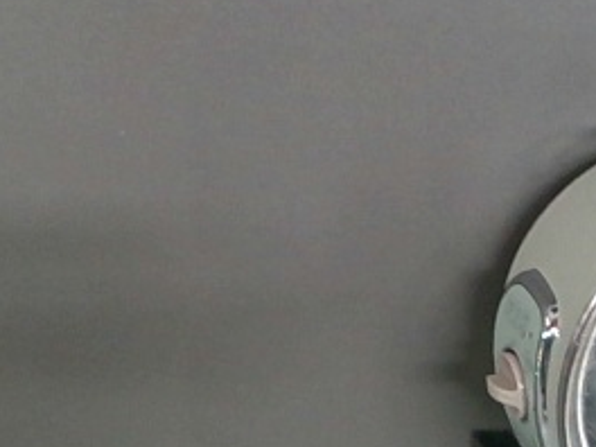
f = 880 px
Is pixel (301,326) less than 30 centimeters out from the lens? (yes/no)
no
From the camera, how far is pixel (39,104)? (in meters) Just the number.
0.547
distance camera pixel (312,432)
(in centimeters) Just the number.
61.7
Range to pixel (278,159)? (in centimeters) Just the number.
56.3
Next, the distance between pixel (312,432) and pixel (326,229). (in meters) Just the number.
0.146
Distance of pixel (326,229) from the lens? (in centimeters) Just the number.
57.7
